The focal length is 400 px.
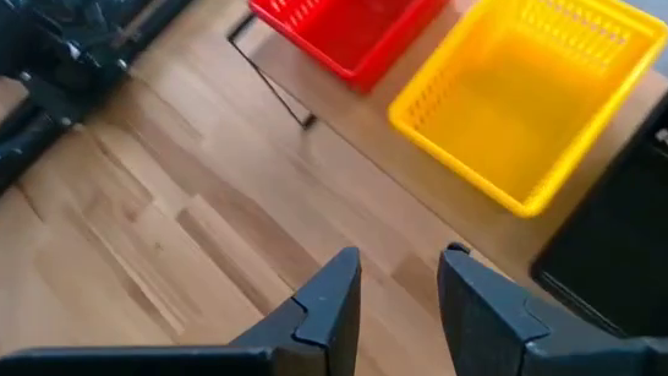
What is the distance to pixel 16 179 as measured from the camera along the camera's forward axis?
1.931ft

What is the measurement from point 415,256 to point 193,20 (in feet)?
1.522

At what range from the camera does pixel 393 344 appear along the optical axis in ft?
1.399

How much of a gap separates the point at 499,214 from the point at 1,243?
64.3 centimetres

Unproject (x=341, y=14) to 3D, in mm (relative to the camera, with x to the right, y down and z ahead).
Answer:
(8, -158, 362)

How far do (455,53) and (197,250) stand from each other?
38.2 centimetres

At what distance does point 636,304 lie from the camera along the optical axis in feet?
0.845

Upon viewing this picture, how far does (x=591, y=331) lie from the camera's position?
0.060m

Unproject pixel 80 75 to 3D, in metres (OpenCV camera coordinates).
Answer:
(-0.335, -0.149, 0.548)

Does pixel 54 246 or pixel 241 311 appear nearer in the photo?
pixel 241 311

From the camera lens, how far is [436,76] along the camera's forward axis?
0.275 m

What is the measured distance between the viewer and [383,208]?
18.37 inches

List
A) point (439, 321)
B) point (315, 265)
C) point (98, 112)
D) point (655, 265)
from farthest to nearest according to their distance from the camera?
point (98, 112)
point (315, 265)
point (439, 321)
point (655, 265)

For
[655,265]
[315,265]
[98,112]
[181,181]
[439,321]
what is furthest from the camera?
[98,112]

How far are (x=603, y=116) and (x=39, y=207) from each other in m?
0.666

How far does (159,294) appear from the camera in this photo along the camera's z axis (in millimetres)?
499

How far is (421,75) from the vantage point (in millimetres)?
270

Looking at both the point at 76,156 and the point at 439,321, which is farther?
the point at 76,156

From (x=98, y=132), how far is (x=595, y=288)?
0.622m

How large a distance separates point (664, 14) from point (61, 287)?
68.28 inches

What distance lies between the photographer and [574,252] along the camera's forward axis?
0.903 feet

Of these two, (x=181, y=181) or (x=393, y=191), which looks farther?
(x=181, y=181)

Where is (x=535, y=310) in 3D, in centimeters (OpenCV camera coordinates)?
(3.5, 2.2, 6.7)
